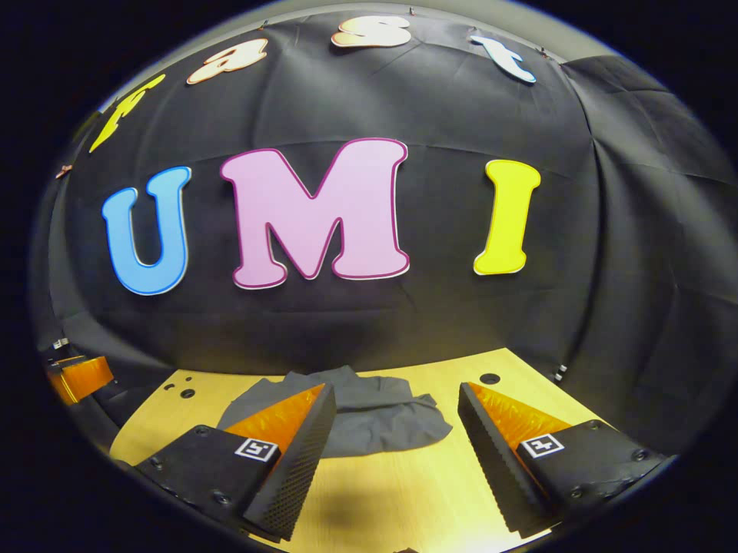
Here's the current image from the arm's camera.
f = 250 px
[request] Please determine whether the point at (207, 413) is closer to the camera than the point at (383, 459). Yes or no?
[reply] no
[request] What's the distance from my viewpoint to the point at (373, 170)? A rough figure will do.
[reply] approx. 42 centimetres
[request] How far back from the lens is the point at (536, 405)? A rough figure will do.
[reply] approx. 39 centimetres
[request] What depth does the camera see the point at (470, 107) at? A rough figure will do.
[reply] approx. 39 centimetres
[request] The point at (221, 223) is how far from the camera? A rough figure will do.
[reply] approx. 41 centimetres
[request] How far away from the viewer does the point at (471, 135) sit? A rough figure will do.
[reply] approx. 41 centimetres
